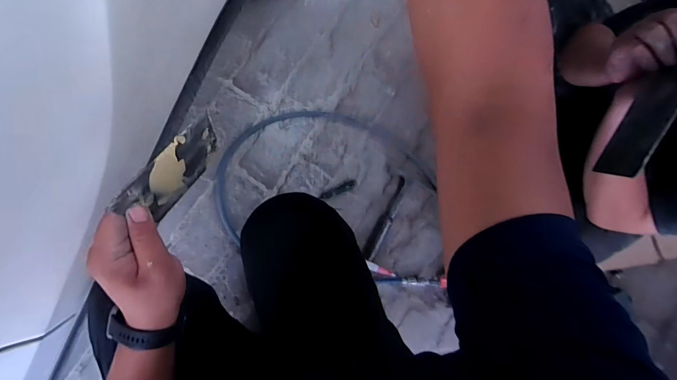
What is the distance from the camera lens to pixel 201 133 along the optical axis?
14.83 inches

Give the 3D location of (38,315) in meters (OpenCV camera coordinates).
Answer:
(-0.392, 0.164, 0.440)

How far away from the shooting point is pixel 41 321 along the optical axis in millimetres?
452

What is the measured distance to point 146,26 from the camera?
407 millimetres

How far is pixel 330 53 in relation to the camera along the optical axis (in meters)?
0.971

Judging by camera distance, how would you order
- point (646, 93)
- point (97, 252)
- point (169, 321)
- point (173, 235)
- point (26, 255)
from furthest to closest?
point (173, 235), point (646, 93), point (26, 255), point (169, 321), point (97, 252)

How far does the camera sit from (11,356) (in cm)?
43.2

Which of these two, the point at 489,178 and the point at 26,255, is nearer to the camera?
the point at 489,178

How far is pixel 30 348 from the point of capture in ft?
1.499

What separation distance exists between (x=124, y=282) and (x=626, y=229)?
847 millimetres

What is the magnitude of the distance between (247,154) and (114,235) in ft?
2.062

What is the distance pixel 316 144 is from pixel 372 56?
30.9cm

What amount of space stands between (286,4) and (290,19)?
0.039m

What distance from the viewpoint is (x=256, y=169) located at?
929 millimetres

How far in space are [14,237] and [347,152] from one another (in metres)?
0.732

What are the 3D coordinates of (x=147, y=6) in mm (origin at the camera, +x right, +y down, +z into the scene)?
(-222, -214, 392)

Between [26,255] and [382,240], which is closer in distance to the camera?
[26,255]

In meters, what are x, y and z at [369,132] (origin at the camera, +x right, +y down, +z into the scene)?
(0.091, -0.168, 0.983)

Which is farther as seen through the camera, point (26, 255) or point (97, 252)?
point (26, 255)

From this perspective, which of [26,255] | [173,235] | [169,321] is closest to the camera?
[169,321]

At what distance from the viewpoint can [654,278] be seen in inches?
44.62

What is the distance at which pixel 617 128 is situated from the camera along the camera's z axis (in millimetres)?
508

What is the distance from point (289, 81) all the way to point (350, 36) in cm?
22.5
